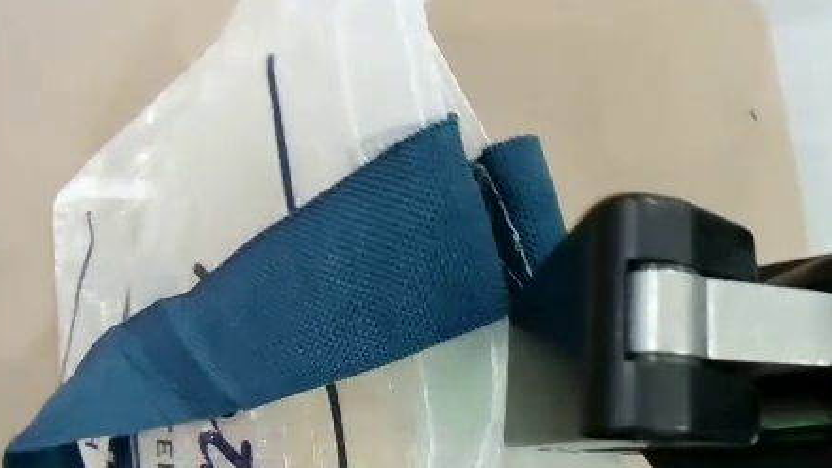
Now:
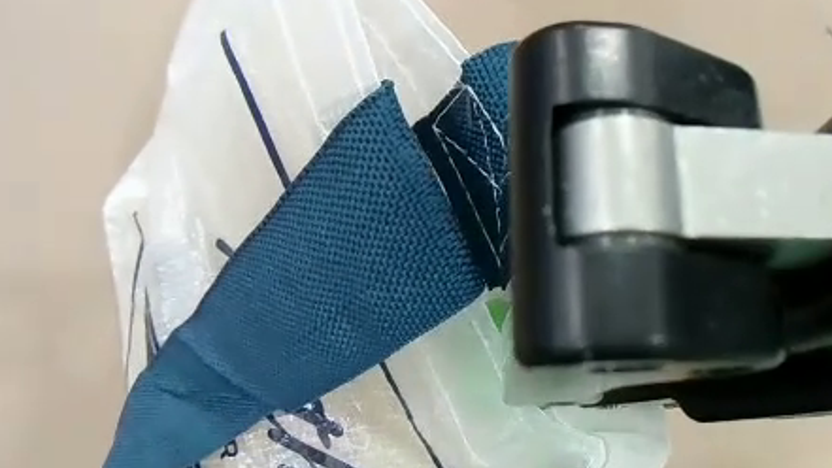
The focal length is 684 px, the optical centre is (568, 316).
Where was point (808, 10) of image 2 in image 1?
[734, 92]
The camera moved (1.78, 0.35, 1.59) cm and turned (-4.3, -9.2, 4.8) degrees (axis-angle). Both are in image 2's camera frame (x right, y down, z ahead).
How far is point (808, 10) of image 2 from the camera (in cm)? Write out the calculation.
Match in image 1: (734, 92)
Lens distortion: too large to triangulate
Estimated depth ≈ 63.4 cm
